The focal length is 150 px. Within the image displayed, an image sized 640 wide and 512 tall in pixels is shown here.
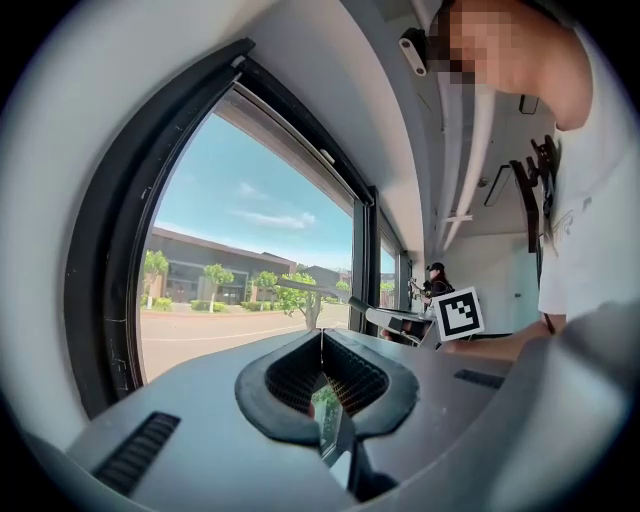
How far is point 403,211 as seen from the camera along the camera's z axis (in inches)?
43.59

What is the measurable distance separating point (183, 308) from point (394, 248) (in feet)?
6.726

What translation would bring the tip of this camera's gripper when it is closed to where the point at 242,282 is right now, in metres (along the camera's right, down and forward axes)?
(-0.222, 0.020, 0.273)

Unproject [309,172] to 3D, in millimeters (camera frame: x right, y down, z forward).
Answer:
(-48, -349, 586)

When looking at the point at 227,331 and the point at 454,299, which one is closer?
the point at 454,299

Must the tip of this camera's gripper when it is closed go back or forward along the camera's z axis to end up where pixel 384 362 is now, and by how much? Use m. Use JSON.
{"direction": "back", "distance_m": 0.048}

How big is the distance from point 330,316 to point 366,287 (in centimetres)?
23.3

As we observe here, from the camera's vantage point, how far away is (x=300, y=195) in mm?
554

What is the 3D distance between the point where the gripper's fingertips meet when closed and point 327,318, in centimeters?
57.7

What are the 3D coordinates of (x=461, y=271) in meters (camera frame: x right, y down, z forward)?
(3.409, 0.386, 2.885)

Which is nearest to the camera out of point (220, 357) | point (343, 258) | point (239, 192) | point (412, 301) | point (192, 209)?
point (220, 357)

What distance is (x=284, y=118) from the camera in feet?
1.122

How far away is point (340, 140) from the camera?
0.574 m

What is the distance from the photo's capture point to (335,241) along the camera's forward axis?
716 millimetres

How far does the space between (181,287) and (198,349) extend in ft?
0.521

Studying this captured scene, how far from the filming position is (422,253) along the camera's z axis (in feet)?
7.473

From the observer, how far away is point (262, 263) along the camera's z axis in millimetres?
434

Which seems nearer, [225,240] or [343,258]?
[225,240]

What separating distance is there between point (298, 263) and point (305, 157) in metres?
0.432

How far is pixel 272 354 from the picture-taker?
0.070 m

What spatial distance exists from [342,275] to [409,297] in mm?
2491

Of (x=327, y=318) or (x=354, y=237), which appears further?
(x=354, y=237)

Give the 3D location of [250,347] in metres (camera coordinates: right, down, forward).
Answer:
(-0.041, 0.053, 0.075)

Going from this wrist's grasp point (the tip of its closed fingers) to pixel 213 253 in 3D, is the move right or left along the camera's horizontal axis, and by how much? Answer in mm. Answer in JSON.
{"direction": "left", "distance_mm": 269}

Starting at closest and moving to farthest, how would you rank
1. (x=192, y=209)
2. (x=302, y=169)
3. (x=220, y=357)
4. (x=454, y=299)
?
(x=220, y=357) → (x=454, y=299) → (x=192, y=209) → (x=302, y=169)

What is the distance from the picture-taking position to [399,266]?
2117 mm

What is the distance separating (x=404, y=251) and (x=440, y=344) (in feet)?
7.794
